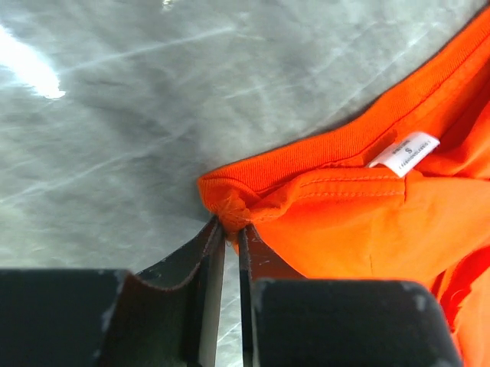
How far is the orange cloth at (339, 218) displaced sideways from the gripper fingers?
Looks like 55 mm right.
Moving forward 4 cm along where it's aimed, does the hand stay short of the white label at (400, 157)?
no
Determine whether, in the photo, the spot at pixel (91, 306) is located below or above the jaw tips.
In the photo, the spot at pixel (91, 306) is below the jaw tips.
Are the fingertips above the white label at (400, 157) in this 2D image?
No.
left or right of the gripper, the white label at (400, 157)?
The white label at (400, 157)? right.
